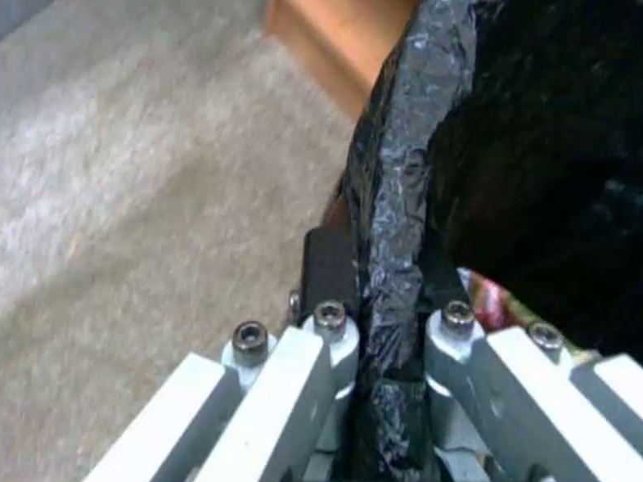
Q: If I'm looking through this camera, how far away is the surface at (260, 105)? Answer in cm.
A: 52
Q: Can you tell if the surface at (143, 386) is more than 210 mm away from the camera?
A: yes
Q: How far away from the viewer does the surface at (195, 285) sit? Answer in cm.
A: 41
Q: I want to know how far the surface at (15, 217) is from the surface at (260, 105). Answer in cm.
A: 28
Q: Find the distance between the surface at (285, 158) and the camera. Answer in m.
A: 0.50
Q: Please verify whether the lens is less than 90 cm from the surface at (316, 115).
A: yes
